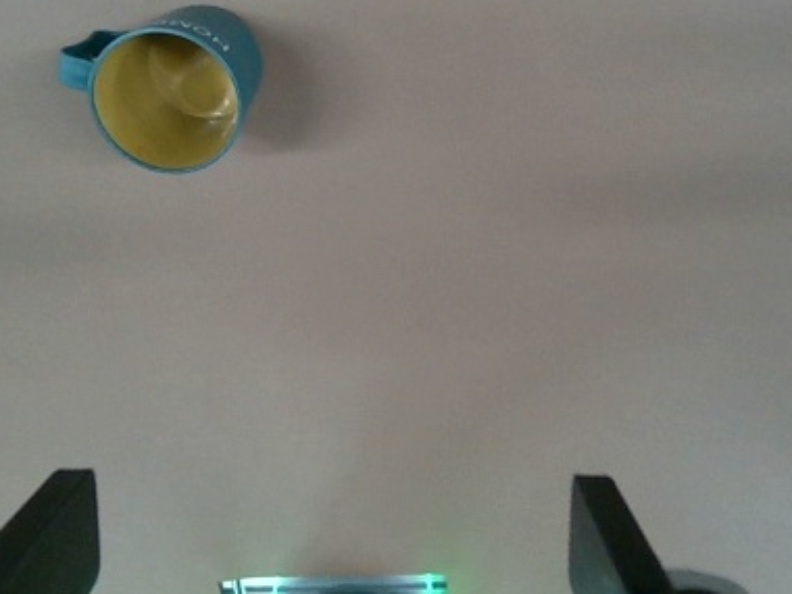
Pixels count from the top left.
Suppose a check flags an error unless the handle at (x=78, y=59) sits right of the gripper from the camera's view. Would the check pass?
no
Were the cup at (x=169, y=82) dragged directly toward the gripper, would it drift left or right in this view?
right
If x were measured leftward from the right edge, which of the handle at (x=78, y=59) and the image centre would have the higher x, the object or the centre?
the object
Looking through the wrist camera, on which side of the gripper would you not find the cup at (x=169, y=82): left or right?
right
